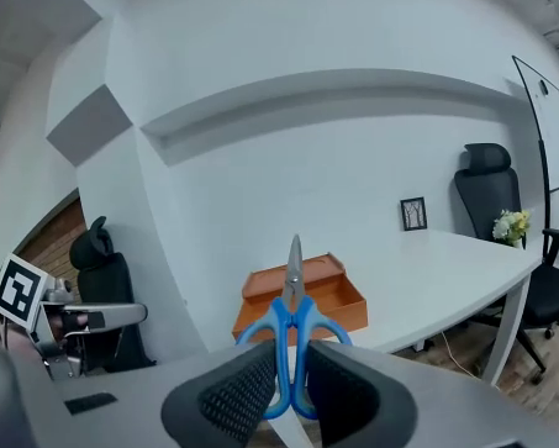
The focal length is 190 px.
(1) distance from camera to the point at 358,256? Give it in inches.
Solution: 27.8 in
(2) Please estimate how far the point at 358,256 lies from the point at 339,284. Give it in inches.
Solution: 13.2 in
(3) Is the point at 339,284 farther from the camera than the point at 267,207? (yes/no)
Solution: no
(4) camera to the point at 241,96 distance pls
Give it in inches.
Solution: 29.1 in
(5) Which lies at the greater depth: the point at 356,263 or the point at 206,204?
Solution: the point at 206,204
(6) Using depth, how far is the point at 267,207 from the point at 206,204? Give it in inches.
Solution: 11.4 in
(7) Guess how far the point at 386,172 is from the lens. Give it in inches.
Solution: 33.7 in
